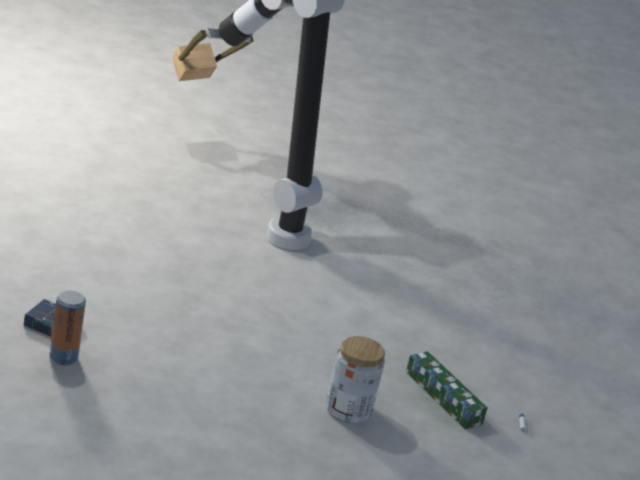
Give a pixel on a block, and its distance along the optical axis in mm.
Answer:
(195, 63), 3514 mm

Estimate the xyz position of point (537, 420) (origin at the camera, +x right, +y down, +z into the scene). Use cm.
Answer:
(41.6, 34.5, 303.1)

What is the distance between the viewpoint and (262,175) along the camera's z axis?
12.083ft

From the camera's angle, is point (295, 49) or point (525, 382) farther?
point (295, 49)

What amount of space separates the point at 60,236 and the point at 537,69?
1.795 metres

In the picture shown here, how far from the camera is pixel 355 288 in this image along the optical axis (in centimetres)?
332.4

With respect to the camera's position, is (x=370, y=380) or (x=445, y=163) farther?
(x=445, y=163)

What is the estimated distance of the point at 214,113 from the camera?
12.854ft

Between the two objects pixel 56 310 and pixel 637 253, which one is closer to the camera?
pixel 56 310

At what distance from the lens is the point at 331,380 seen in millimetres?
2905

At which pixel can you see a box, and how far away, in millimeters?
(446, 390), 2988 millimeters

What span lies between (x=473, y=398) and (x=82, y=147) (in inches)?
46.32

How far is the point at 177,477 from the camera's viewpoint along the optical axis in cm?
268.3

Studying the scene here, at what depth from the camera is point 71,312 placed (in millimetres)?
2837

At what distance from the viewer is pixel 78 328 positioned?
2865 mm

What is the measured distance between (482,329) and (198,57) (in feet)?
2.888

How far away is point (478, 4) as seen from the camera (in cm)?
493.3

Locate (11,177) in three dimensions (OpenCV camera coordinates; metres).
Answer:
(-0.672, -0.136, 3.456)

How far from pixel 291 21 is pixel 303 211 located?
1.271 meters
